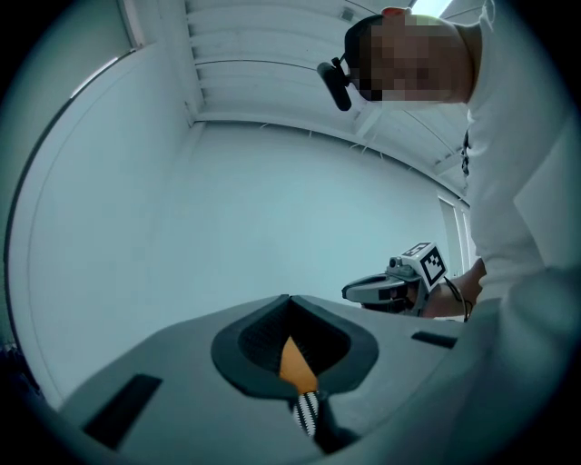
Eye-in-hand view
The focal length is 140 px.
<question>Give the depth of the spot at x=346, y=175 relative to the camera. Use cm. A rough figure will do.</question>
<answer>Roughly 155 centimetres.</answer>
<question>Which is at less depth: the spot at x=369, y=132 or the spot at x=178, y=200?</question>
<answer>The spot at x=178, y=200, by the look of it.</answer>
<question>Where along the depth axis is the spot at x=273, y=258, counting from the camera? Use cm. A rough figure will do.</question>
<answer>It's 116 centimetres away.</answer>
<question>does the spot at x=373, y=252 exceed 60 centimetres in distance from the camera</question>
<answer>yes</answer>
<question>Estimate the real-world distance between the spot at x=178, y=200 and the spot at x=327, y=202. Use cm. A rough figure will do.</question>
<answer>Just about 148 centimetres.</answer>
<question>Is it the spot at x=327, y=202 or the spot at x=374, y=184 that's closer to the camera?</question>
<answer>The spot at x=327, y=202, it seems.</answer>
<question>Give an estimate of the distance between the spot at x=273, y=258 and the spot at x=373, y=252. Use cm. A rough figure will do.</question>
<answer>It comes to 109 centimetres.</answer>
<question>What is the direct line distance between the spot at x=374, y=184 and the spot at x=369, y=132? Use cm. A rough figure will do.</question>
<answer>approx 72 centimetres</answer>
